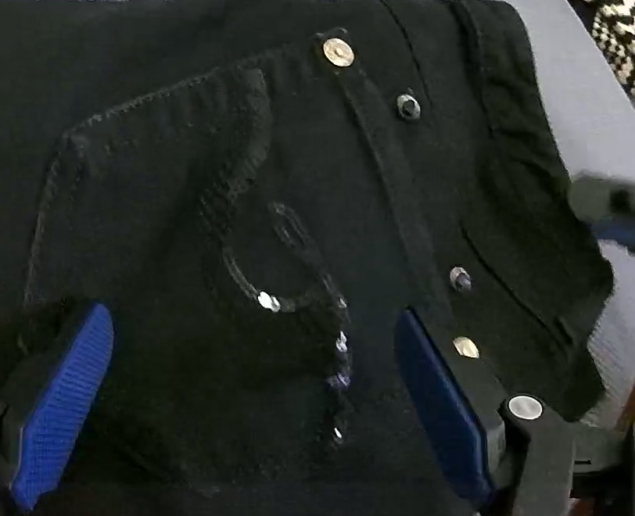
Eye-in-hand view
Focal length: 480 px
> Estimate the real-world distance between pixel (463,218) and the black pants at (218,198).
Approx. 103 millimeters
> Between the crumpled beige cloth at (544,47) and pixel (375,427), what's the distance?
Not in the image
